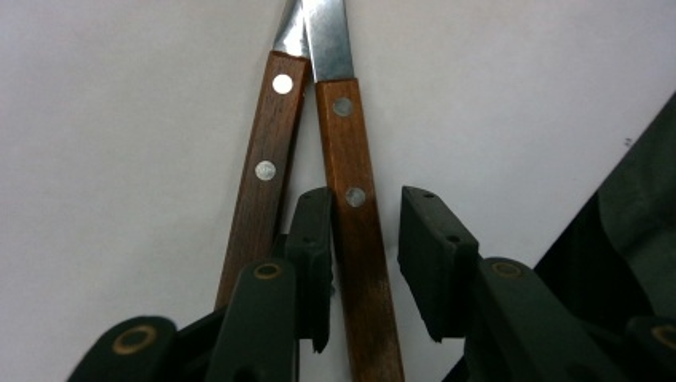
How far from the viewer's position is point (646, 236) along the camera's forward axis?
16.8 cm

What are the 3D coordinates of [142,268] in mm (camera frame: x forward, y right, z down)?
(110, -62, 24)

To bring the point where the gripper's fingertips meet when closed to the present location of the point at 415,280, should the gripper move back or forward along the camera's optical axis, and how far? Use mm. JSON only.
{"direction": "back", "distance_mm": 26}

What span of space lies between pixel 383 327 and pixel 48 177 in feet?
0.38

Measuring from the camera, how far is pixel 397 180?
117mm

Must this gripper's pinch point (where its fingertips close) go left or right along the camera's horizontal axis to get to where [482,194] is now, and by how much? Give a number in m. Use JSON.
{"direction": "right", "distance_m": 0.040}

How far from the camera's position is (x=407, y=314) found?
115mm

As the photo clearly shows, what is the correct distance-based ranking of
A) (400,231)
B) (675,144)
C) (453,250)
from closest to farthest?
(453,250) → (400,231) → (675,144)

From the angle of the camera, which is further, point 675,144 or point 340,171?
point 675,144

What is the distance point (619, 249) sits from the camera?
17.3 cm

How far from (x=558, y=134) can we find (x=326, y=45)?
87 millimetres

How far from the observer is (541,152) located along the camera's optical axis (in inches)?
4.76

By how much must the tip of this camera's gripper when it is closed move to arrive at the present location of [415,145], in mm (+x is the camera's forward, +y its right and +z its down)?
(4, 17, -23)

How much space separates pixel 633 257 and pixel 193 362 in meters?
0.21

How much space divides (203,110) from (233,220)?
1.51 inches

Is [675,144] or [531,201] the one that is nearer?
[531,201]

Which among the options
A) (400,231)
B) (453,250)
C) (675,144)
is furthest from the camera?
(675,144)

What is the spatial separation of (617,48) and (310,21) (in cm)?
11.1

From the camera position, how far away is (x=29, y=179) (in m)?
0.11

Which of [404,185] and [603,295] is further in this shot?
[603,295]

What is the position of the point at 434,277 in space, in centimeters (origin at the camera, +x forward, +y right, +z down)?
(7.5, 2.1, 1.9)

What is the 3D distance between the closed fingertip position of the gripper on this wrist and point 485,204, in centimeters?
4.2

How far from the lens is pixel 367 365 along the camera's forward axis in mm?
104

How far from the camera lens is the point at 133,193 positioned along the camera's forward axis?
110 millimetres

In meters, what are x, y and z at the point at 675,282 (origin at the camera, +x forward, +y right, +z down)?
(0.159, 0.156, 0.042)

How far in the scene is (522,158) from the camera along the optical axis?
0.394ft

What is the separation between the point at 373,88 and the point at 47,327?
12.9 cm
